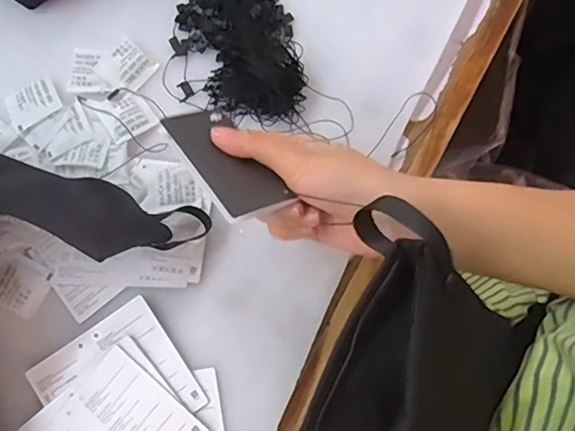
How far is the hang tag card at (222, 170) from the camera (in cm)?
33.4
